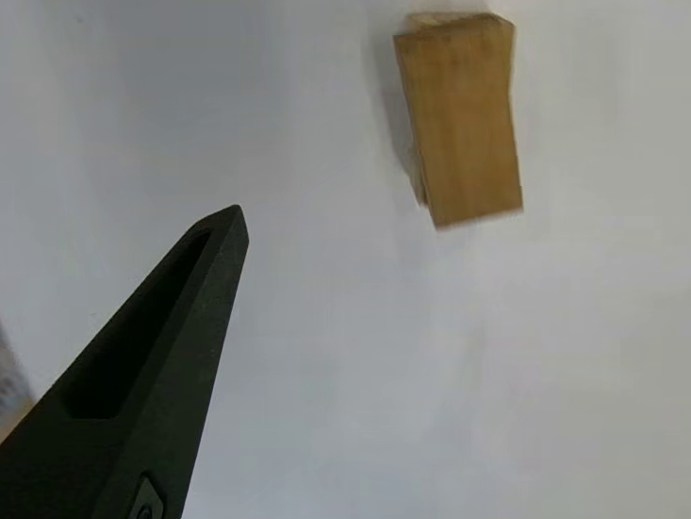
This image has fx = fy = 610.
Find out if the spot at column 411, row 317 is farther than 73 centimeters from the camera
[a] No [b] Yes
[a] No
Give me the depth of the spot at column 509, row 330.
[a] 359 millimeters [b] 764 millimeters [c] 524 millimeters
[a] 359 millimeters
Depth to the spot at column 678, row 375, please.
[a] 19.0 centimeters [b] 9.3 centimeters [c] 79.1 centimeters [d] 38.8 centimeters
[d] 38.8 centimeters
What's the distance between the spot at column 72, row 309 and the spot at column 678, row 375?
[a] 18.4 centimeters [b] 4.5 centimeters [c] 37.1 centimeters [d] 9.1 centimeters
[c] 37.1 centimeters
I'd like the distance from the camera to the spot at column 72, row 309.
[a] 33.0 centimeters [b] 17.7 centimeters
[a] 33.0 centimeters
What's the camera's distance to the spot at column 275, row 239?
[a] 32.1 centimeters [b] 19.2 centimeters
[a] 32.1 centimeters
